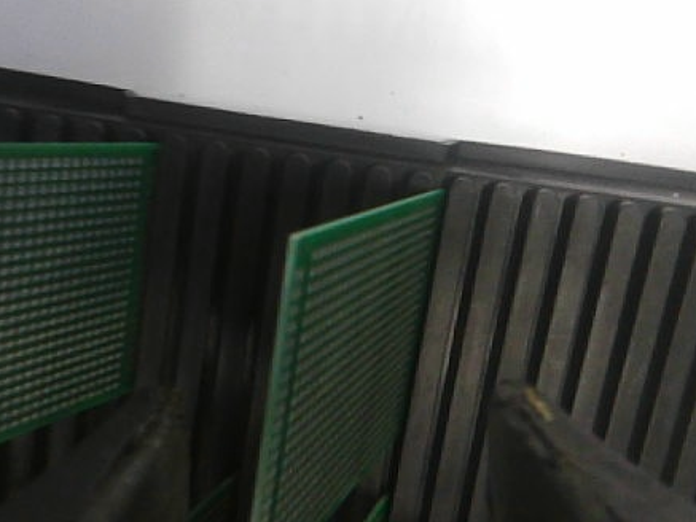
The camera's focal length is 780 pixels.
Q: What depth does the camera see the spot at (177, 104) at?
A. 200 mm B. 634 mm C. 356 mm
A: A. 200 mm
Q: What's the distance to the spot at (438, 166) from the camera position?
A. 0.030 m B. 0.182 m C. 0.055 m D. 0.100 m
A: B. 0.182 m
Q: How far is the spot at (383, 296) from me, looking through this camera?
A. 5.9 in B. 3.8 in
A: A. 5.9 in
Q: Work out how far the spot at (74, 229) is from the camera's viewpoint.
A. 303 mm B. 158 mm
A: B. 158 mm
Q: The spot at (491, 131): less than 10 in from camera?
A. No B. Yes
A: B. Yes
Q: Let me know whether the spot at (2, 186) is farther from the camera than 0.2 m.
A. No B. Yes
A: A. No
